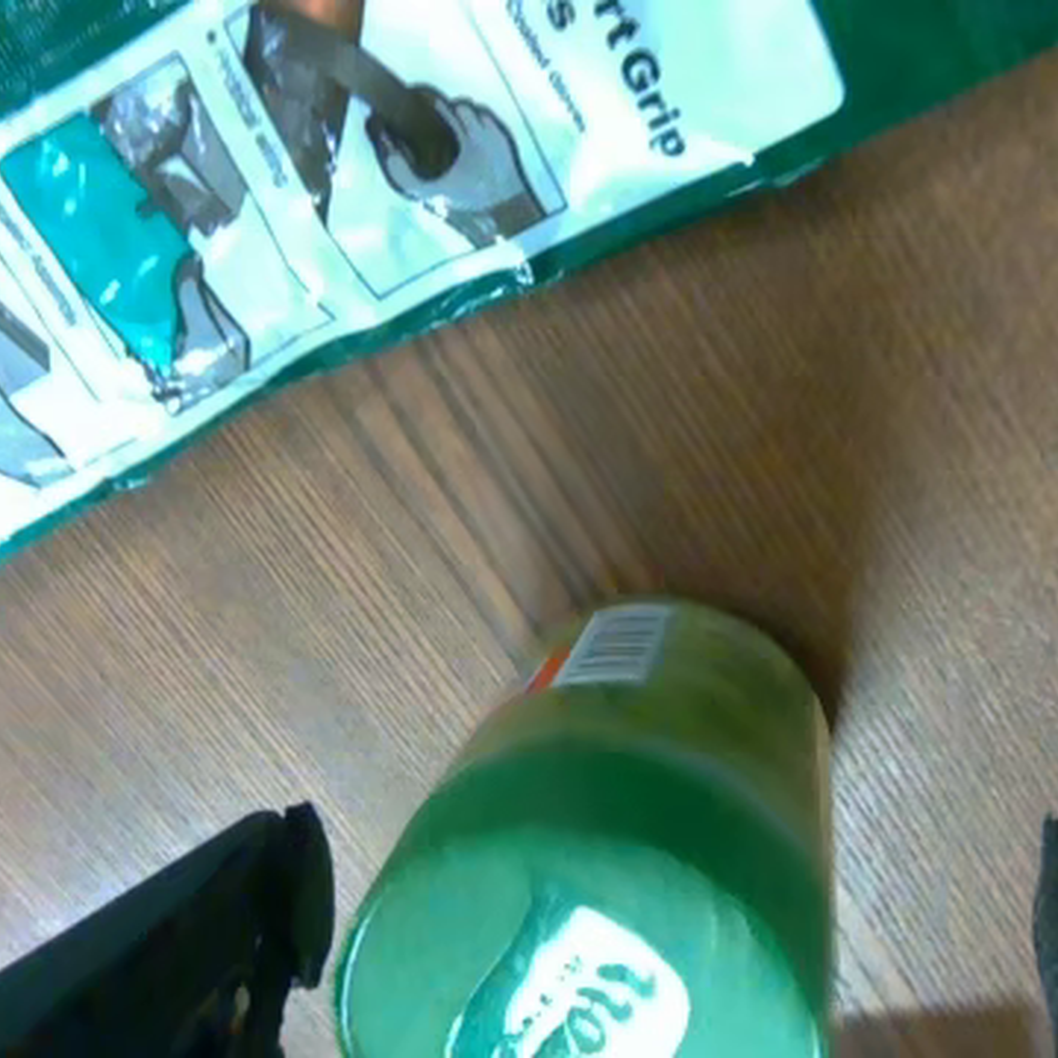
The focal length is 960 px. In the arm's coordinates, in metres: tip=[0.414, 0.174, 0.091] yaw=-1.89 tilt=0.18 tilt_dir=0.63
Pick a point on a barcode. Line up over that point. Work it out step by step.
Barcode: at (615, 650)
Where the gripper would land: (730, 549)
Gap right in the image ~ -0.016 m
Gap up in the image ~ -0.008 m
Image right, in the arm's axes = (cos(yaw), sin(yaw)) = (cos(-1.89), sin(-1.89)) = (-0.314, -0.949)
Image up, in the arm's axes = (-sin(yaw), cos(yaw)) = (0.949, -0.314)
Move = gap right * image right + gap up * image up = -0.016 * (-0.314, -0.949) + (-0.008) * (0.949, -0.314) = (-0.003, 0.018) m
Target = tip + move = (0.414, 0.174) + (-0.003, 0.018) = (0.411, 0.192) m
Distance to move = sqrt((-0.003)**2 + 0.018**2) = 0.018 m
Lined up already (within 0.02 m)? 0.018 < 0.02, so yes
